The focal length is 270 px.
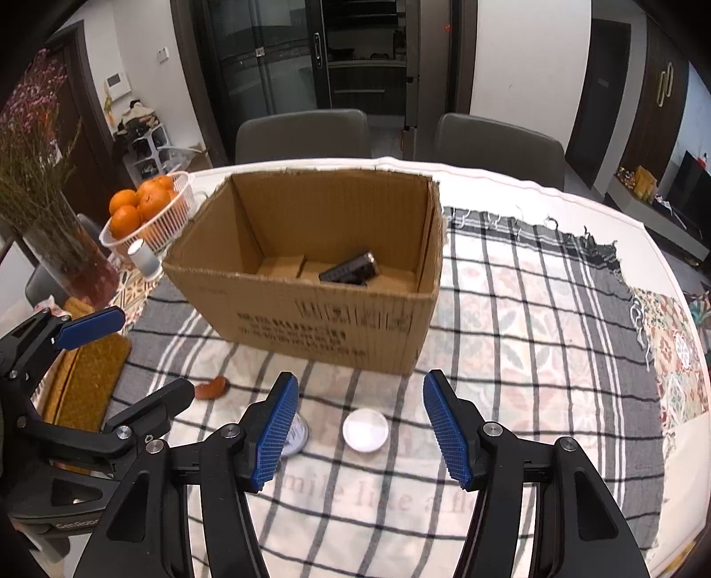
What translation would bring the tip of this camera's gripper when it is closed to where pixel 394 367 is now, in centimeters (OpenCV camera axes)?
(3.3, 2.3, 13.3)

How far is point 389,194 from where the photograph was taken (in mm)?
262

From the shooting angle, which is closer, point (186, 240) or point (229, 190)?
point (186, 240)

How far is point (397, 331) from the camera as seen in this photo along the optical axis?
0.196m

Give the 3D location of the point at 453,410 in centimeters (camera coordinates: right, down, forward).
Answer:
(3.1, 3.4, 8.3)

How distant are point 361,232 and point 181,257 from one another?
202 millimetres

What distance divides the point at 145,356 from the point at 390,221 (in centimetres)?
38.7

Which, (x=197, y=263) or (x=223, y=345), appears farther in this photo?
(x=223, y=345)

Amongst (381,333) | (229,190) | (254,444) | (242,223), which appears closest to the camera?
(254,444)

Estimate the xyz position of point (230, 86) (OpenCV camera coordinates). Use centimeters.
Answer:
(-76.9, -130.9, 110.4)

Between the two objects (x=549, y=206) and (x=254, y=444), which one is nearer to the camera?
(x=254, y=444)

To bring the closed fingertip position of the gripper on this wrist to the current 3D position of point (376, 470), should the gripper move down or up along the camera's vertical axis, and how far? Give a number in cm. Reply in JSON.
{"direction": "down", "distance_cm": 12.1}

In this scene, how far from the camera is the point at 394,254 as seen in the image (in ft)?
1.099

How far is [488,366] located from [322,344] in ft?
0.612

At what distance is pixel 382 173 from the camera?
0.803ft

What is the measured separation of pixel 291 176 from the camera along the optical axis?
0.861 feet

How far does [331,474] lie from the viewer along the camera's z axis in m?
0.228

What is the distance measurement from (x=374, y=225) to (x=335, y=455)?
0.248 metres

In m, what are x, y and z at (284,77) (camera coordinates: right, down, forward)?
(-0.413, -1.255, 1.067)

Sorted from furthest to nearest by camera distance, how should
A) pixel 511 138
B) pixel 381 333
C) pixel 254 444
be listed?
pixel 511 138 → pixel 381 333 → pixel 254 444

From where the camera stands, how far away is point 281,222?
0.321 meters

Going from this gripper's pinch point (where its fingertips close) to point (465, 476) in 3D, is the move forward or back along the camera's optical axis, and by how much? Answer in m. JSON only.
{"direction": "back", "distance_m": 0.070}

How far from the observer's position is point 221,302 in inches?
8.63

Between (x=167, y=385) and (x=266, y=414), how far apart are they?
0.062 metres

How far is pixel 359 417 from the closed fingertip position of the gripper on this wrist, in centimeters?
11.2

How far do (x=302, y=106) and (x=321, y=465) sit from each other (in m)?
1.650

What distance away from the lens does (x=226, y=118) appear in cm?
129.9
